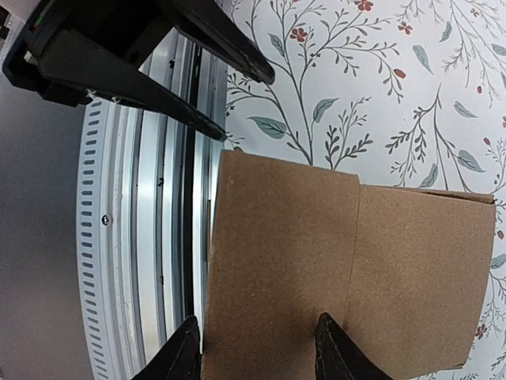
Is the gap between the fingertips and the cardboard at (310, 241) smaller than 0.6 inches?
No
